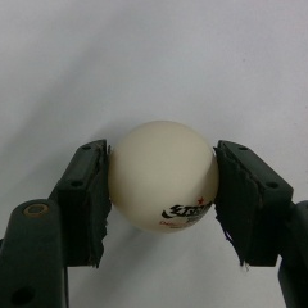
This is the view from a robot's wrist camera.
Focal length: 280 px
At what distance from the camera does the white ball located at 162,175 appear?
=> approx. 7.6 centimetres
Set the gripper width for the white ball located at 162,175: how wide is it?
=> approx. 3.2 centimetres
